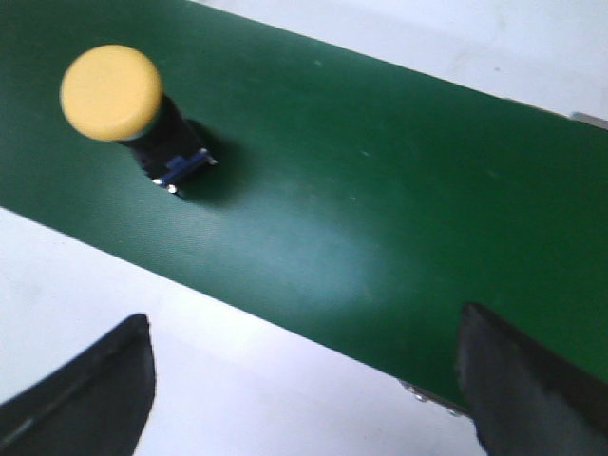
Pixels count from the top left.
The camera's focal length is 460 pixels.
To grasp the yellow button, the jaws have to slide left.
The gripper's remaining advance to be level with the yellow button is 7.2 cm.
